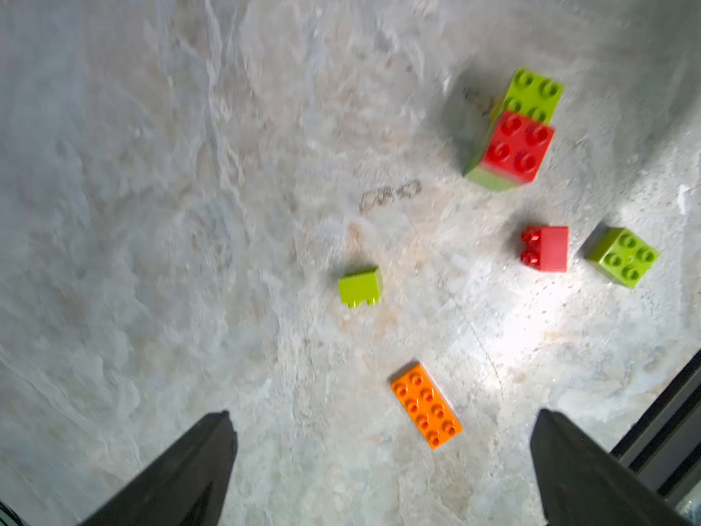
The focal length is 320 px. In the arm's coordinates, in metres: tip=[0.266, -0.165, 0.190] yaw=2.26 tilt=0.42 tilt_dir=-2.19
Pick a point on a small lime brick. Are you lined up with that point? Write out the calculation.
Small lime brick: pixel (623, 256)
Spot straight below the gripper: (405, 291)
Error right in the image: about 0.165 m
Error up in the image: about 0.032 m
Image right, in the arm's axes = (cos(yaw), sin(yaw)) = (cos(2.26), sin(2.26)) = (-0.636, 0.772)
Image up, in the arm's axes = (-sin(yaw), cos(yaw)) = (-0.772, -0.636)
Move = error right * image right + error up * image up = 0.165 * (-0.636, 0.772) + 0.032 * (-0.772, -0.636) = (-0.130, 0.107) m
Goal = tip + move = (0.266, -0.165) + (-0.130, 0.107) = (0.136, -0.058) m
Length of the move = sqrt((-0.130)^2 + 0.107^2) = 0.168 m
Lined up (within 0.02 m)? 0.168 >= 0.02, so no
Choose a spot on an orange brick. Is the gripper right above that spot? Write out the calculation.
Orange brick: pixel (429, 411)
Spot straight below the gripper: (405, 291)
Error right in the image: about 0.021 m
Error up in the image: about -0.095 m
Image right, in the arm's axes = (cos(yaw), sin(yaw)) = (cos(2.26), sin(2.26)) = (-0.636, 0.772)
Image up, in the arm's axes = (-sin(yaw), cos(yaw)) = (-0.772, -0.636)
Move = error right * image right + error up * image up = 0.021 * (-0.636, 0.772) + (-0.095) * (-0.772, -0.636) = (0.060, 0.077) m
Goal = tip + move = (0.266, -0.165) + (0.060, 0.077) = (0.326, -0.088) m
Length of the move = sqrt(0.060^2 + 0.077^2) = 0.098 m
Lined up (within 0.02 m)? 0.098 >= 0.02, so no
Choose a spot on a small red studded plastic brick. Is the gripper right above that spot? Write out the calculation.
Small red studded plastic brick: pixel (518, 145)
Spot straight below the gripper: (405, 291)
Error right in the image: about 0.069 m
Error up in the image: about 0.099 m
Image right, in the arm's axes = (cos(yaw), sin(yaw)) = (cos(2.26), sin(2.26)) = (-0.636, 0.772)
Image up, in the arm's axes = (-sin(yaw), cos(yaw)) = (-0.772, -0.636)
Move = error right * image right + error up * image up = 0.069 * (-0.636, 0.772) + 0.099 * (-0.772, -0.636) = (-0.120, -0.010) m
Goal = tip + move = (0.266, -0.165) + (-0.120, -0.010) = (0.146, -0.175) m
Length of the move = sqrt((-0.120)^2 + (-0.010)^2) = 0.120 m
Lined up (within 0.02 m)? 0.120 >= 0.02, so no
